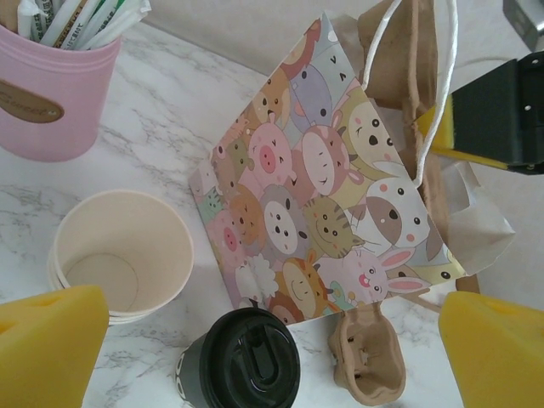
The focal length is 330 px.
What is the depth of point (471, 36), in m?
0.631
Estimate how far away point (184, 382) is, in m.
0.284
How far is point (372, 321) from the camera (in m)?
0.432
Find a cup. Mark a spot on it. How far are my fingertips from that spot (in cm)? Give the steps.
Where the fingertips would meet: at (274, 306), depth: about 9.5 cm
Cup: at (123, 242), depth: about 28.9 cm
Ahead = object depth - fingertip depth = 28.9 - 9.5 = 19.4 cm
Right of the fingertips: about -12.9 cm
Down from the fingertips: about 0.5 cm
Distance = sqrt(ahead^2 + right^2 + down^2) = sqrt(19.4^2 + (-12.9)^2 + 0.5^2) = 23.3 cm
